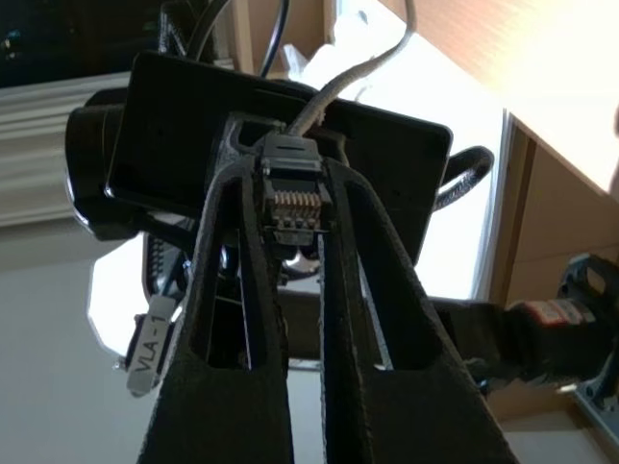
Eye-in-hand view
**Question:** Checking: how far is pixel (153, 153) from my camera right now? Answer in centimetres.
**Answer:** 21.7

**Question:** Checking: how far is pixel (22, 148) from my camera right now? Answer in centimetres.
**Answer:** 259.7

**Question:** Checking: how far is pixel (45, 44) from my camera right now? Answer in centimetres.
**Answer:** 251.0

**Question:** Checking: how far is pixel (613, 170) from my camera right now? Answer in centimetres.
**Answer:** 59.4

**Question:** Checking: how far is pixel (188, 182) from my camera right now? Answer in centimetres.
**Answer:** 22.0

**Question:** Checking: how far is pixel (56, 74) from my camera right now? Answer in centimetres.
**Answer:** 259.2

